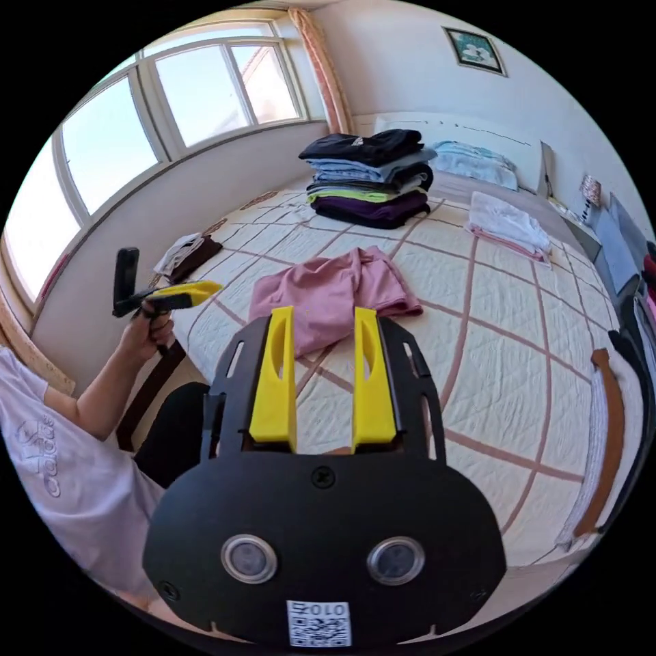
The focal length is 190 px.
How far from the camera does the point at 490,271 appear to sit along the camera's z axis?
1.092ft

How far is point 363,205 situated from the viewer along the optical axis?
0.513 metres

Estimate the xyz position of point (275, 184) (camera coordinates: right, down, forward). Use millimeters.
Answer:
(-408, -1149, 1166)

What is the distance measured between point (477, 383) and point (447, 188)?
1003 millimetres

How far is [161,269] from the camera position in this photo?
55.4cm

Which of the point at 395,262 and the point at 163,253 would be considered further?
the point at 163,253

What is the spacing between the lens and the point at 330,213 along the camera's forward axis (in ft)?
1.997

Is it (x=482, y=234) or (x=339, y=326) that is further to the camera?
(x=482, y=234)

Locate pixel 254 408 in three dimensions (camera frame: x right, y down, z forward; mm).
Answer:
(-28, 28, 67)

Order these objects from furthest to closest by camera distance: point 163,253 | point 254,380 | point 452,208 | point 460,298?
point 163,253
point 452,208
point 460,298
point 254,380

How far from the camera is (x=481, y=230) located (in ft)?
1.280

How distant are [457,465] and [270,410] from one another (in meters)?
0.248

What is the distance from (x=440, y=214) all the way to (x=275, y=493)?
0.771m

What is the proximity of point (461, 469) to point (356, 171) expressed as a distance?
0.696m

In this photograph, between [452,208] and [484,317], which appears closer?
[484,317]

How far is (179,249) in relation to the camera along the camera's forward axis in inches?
22.75

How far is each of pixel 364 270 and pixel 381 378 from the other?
31.6 cm

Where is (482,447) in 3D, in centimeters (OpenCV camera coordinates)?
(19.8, 14.4, 17.3)

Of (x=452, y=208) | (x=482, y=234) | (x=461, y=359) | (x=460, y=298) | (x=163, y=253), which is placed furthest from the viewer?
(x=163, y=253)

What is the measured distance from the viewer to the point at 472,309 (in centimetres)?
28.9

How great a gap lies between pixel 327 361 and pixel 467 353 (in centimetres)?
21.8

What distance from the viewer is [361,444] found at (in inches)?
2.38

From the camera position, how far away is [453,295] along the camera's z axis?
31.5cm
